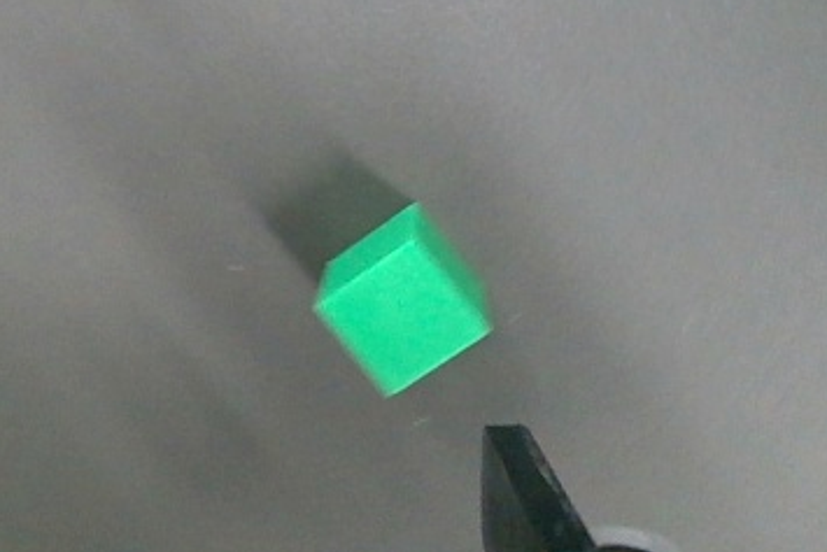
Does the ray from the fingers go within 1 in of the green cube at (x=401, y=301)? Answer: No.
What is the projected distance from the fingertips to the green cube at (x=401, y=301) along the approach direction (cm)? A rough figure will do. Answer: 8
